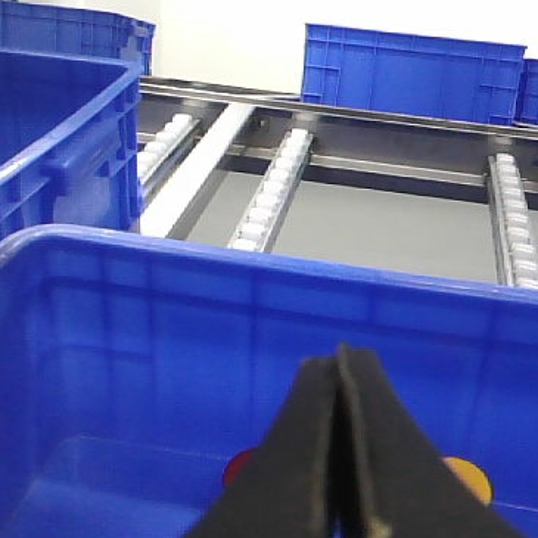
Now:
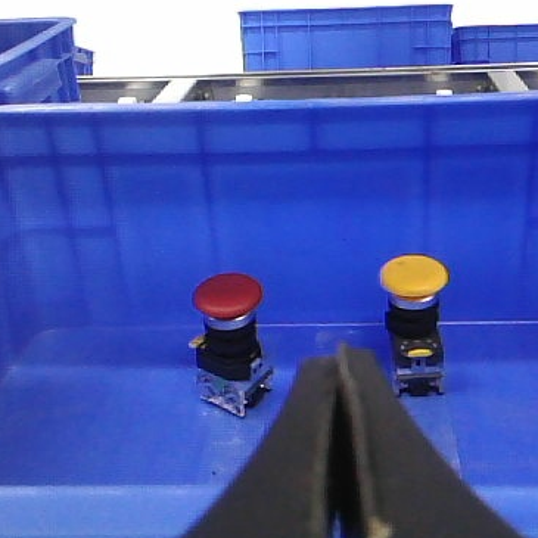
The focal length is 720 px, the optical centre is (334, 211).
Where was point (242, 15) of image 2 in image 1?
[309, 27]
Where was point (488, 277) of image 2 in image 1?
[531, 467]
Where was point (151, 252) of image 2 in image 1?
[187, 385]
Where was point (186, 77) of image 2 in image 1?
[245, 100]
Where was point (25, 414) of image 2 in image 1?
out of view
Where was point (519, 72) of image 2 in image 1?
out of view
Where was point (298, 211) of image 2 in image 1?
hidden
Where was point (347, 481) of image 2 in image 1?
on the gripper
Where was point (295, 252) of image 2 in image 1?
hidden
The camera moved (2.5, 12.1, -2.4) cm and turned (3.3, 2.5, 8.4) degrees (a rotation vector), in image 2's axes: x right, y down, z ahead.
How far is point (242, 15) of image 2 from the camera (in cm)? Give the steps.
In image 1: (309, 27)
Lens distortion: small
Corrected for the turn = (309, 27) rotated by (-3.3, -2.5, -8.4) degrees = (255, 78)
Shift in y = 78 - 15 = 63 px
Pixels from centre = 78 - 211 = -133 px
Depth = (focal length * move down - pixels from centre * move ahead) / shift = (720 * 12.1 - (-133) * (-2.4)) / 63 = (8712 - 319.2) / 63 = 8392.8 / 63 = 133.2 cm
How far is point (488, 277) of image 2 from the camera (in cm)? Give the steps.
In image 1: (531, 467)
Lens distortion: small
Corrected for the turn = (531, 467) rotated by (-3.3, -2.5, -8.4) degrees = (540, 481)
Shift in y = 481 - 277 = 204 px
Pixels from centre = 481 - 211 = 270 px
Depth = (focal length * move down - pixels from centre * move ahead) / shift = (720 * 12.1 - 270 * (-2.4)) / 204 = (8712 - (-648)) / 204 = 9360 / 204 = 45.9 cm
